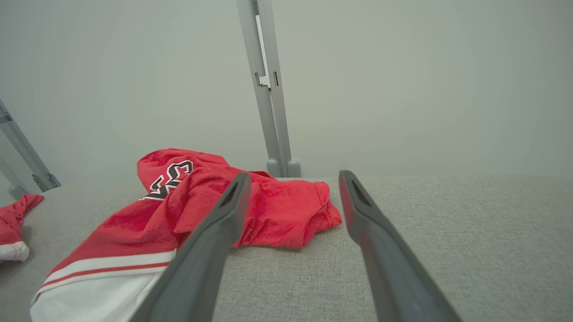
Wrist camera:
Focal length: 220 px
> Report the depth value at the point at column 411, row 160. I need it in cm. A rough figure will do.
64 cm
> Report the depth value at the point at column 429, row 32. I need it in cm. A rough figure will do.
48 cm
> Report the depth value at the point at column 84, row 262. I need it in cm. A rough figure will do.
20 cm
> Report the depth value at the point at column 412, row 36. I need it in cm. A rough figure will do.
49 cm
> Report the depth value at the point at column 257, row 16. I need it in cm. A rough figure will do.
53 cm
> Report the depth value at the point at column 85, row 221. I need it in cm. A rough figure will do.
33 cm
